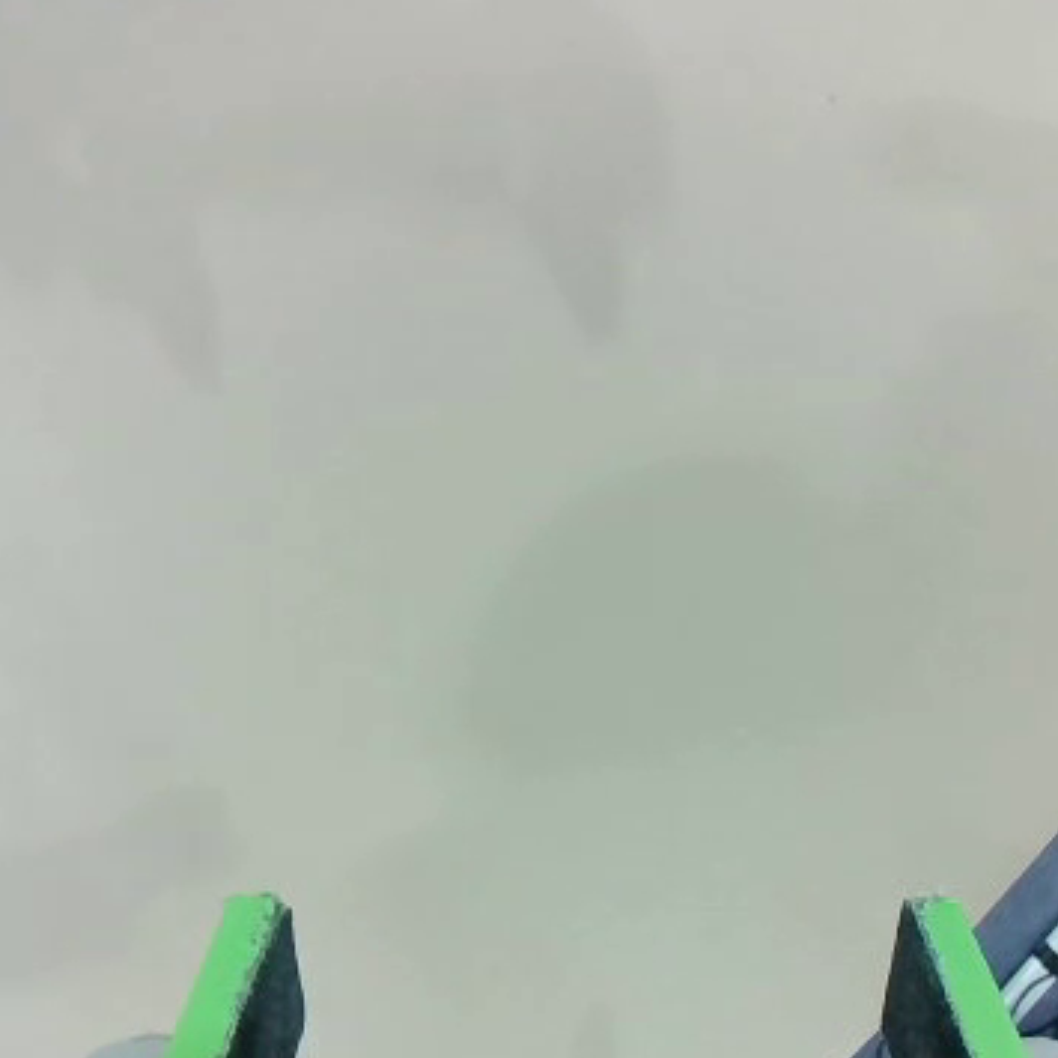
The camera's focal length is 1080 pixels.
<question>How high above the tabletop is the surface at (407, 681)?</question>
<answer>about 0 mm</answer>
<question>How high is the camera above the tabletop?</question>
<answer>about 257 mm</answer>
